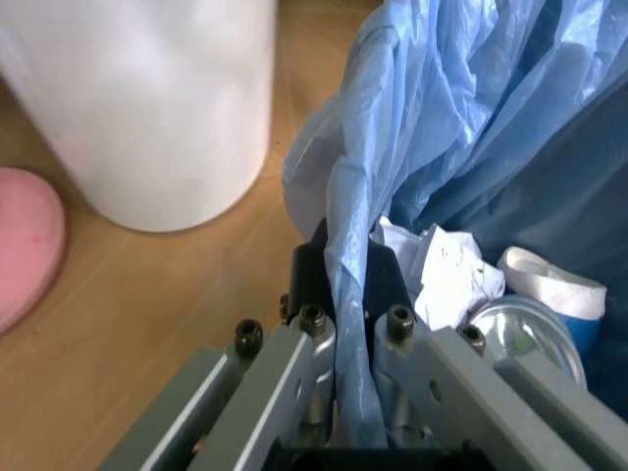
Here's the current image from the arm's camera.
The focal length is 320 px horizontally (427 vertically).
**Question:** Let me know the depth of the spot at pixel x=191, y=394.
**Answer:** 7.5 cm

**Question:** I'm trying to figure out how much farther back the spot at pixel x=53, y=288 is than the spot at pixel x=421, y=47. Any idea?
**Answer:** 30.3 cm

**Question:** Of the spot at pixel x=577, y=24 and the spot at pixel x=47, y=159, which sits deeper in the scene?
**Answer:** The spot at pixel x=47, y=159

